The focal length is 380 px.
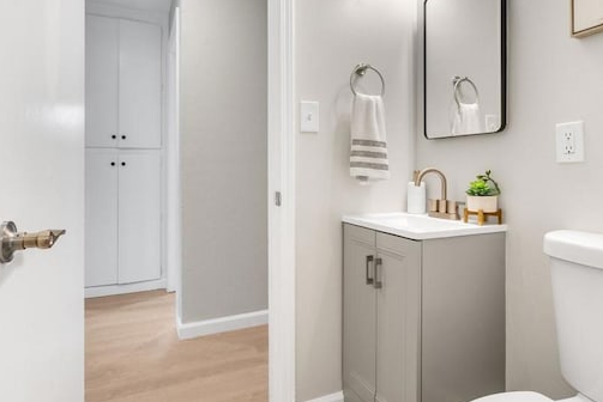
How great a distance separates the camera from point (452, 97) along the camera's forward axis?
60.4 inches

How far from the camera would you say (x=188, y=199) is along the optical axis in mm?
2431

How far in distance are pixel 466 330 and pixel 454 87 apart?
0.93 m

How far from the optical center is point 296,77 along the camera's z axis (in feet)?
4.91

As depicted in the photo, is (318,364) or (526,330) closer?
(526,330)

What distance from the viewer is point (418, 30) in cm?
169

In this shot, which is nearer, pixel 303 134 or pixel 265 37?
pixel 303 134

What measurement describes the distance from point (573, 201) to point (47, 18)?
4.77 ft

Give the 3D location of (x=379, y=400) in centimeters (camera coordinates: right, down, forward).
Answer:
(28, 72, 137)

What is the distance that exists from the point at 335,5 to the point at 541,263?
4.12 ft

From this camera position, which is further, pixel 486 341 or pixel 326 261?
pixel 326 261

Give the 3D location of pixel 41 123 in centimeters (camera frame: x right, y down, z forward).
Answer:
(-53, -16, 78)

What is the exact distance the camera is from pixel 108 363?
82.7 inches

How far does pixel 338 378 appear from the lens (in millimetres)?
1617

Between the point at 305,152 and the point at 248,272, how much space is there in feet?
4.33

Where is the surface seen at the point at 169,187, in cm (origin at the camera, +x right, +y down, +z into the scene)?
(-111, -12, 325)

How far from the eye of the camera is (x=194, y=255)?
8.05 feet

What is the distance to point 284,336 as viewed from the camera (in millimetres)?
1520

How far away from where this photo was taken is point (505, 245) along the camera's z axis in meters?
1.35

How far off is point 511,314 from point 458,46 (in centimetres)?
104

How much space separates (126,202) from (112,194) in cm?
13

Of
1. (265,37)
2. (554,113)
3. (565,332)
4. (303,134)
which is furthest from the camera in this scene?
(265,37)

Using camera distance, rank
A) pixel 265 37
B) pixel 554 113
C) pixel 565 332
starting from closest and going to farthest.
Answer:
pixel 565 332 → pixel 554 113 → pixel 265 37
